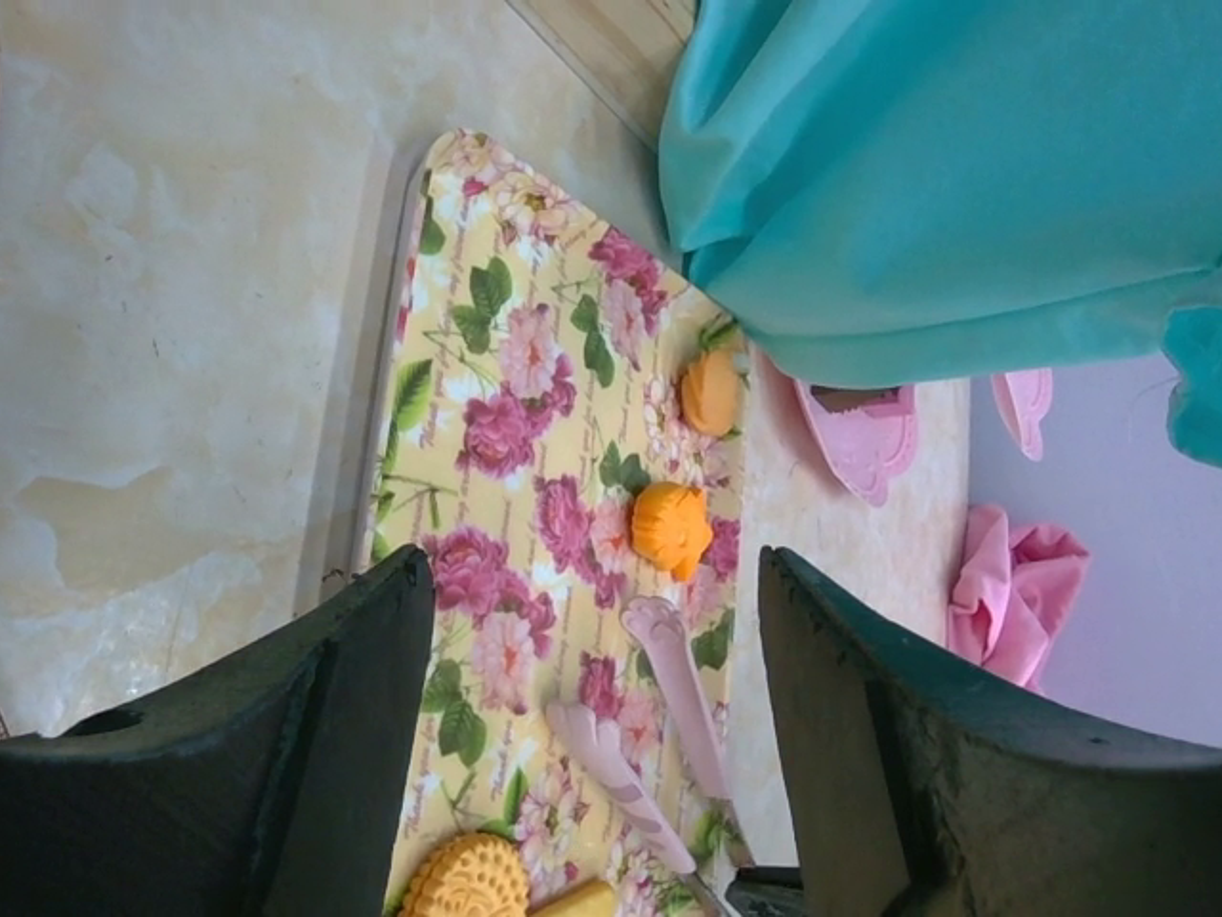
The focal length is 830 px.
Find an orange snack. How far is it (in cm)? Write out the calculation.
Position in the image: (673, 533)
Opposite edges: (651, 563), (691, 488)
Apparent size = √((691 - 651)² + (563 - 488)²) = 85 px
Physical size ≈ 3.6 cm
Distance = focal length · physical size / apparent size = 830 · 3.6 / 85 = 35.2 cm
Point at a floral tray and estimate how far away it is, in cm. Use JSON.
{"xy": [554, 329], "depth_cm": 30.9}
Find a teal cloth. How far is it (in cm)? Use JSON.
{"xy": [970, 180], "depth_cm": 27.0}
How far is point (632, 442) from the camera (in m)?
0.35
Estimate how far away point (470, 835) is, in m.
0.26
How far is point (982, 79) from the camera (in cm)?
26.9
